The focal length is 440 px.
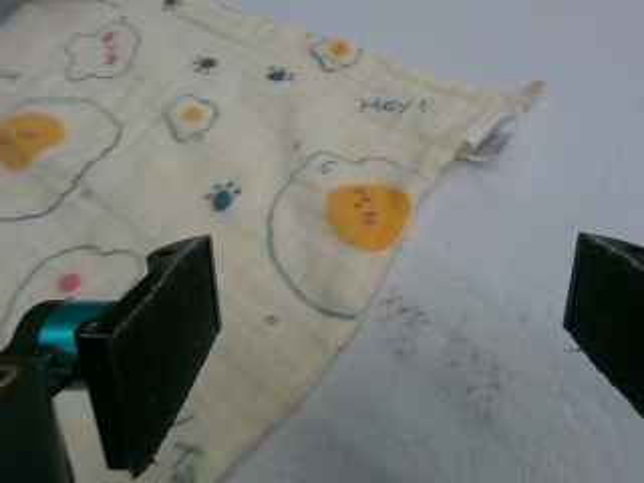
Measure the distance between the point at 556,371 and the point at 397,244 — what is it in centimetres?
6.9

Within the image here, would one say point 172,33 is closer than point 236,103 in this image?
No

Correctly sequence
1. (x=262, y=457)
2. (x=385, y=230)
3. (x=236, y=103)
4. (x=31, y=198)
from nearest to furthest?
(x=262, y=457)
(x=385, y=230)
(x=31, y=198)
(x=236, y=103)

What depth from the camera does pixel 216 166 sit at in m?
0.201

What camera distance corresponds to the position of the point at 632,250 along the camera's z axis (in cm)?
8.2

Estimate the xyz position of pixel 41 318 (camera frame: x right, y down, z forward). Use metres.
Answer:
(-0.047, 0.013, 0.075)

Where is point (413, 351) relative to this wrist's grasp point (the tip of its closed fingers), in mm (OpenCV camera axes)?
(15, 30, 31)

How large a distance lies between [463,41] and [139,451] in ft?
0.823

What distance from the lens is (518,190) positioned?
17.8 centimetres

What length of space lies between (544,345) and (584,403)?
2.0 cm

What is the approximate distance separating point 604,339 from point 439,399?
0.200 ft

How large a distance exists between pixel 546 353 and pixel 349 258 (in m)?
0.075

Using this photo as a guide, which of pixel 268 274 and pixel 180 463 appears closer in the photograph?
pixel 180 463

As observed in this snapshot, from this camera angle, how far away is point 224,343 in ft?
0.494

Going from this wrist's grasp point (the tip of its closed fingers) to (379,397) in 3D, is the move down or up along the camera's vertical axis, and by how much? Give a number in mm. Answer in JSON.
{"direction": "down", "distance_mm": 42}

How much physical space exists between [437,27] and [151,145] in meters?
0.174

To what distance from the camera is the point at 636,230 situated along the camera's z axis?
161mm

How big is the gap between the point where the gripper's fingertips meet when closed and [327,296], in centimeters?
4.9

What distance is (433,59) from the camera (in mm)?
234

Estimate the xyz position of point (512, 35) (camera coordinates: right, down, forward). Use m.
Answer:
(0.109, -0.118, 0.243)

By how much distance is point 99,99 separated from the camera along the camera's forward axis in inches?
9.36

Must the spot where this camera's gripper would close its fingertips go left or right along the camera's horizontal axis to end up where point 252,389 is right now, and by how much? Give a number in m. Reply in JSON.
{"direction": "left", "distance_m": 0.037}

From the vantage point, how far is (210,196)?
0.190m

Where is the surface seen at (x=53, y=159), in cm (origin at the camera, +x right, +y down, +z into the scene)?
(-12.7, -3.9, 21.3)

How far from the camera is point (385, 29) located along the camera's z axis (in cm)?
25.6

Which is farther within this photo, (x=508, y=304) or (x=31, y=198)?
(x=31, y=198)

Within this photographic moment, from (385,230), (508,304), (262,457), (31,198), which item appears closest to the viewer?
(262,457)
